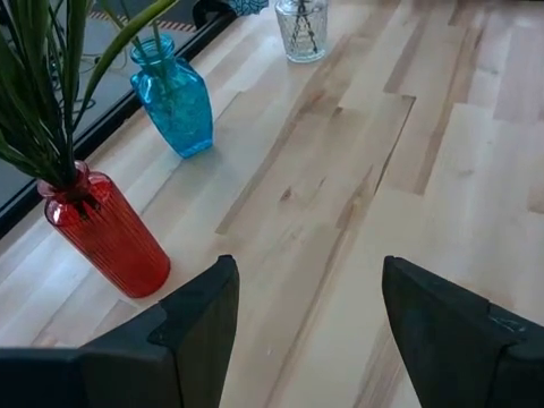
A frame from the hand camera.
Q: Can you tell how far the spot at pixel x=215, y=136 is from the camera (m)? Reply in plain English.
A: The spot at pixel x=215, y=136 has a depth from the camera of 0.462 metres.
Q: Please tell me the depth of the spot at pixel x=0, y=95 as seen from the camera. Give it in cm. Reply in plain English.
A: The camera is separated from the spot at pixel x=0, y=95 by 17.7 centimetres.
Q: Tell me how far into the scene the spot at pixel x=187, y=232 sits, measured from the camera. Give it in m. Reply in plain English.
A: From the viewpoint of this photo, the spot at pixel x=187, y=232 is 0.371 metres away.
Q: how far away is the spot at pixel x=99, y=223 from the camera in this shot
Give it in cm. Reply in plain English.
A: The spot at pixel x=99, y=223 appears at a camera distance of 26.2 centimetres.
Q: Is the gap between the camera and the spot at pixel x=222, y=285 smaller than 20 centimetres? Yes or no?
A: yes
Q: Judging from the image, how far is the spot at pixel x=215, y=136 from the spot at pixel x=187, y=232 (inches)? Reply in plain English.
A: The distance from the spot at pixel x=215, y=136 to the spot at pixel x=187, y=232 is 5.8 inches.
